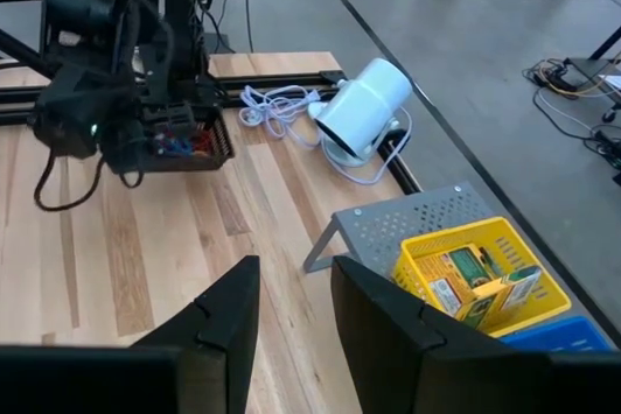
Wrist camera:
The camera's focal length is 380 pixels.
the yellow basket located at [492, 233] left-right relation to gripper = Right.
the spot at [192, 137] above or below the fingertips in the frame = Above.
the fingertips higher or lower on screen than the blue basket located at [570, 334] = Higher.
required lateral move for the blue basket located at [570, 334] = Right.
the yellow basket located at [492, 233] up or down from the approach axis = Down.
